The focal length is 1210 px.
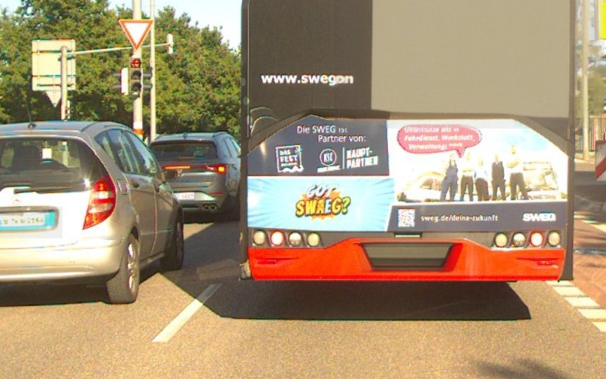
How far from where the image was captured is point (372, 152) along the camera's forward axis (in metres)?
9.01

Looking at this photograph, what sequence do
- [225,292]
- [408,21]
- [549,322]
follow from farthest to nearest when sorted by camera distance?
[225,292]
[549,322]
[408,21]

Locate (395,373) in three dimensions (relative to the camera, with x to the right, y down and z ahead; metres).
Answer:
(0.58, 1.10, 7.67)

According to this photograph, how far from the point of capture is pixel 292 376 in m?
7.66

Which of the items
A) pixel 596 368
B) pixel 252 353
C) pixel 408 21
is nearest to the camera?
pixel 596 368

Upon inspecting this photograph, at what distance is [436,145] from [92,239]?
3.10 m

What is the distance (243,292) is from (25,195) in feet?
7.08

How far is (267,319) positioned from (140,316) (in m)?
1.14

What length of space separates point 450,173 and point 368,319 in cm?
147

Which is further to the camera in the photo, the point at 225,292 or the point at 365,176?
the point at 225,292

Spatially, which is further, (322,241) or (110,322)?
(110,322)

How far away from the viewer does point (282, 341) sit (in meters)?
8.82

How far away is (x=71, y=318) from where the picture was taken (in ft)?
33.8

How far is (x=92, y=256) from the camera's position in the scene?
416 inches

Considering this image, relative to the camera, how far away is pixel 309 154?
9.10 metres

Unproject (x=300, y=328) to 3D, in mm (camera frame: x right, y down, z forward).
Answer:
(-16, 1017, 9428)

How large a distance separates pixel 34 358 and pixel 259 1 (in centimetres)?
292

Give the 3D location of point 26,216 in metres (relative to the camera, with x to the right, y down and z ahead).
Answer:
(-2.35, 0.22, 10.66)

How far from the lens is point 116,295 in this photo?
35.7ft

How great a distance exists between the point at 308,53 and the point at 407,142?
0.96m

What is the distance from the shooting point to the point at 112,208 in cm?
1075

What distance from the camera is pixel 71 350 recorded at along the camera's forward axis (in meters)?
8.79
